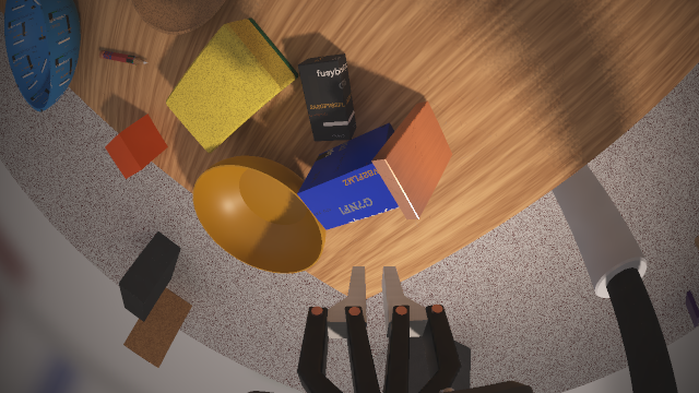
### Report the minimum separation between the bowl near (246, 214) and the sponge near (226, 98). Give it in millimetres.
approx. 10 mm

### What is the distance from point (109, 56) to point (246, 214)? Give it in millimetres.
approx. 259 mm

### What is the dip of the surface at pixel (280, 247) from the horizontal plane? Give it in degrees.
approx. 53 deg

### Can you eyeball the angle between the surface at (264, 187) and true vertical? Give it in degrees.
approx. 90 deg

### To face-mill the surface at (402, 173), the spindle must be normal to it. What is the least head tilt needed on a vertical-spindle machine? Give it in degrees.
approx. 66 deg

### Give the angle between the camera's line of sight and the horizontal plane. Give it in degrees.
approx. 50 deg

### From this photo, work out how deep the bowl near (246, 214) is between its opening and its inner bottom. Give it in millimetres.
approx. 48 mm

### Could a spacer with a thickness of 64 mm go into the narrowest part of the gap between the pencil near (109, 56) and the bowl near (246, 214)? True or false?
true

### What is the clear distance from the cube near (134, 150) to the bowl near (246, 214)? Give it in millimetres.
approx. 80 mm

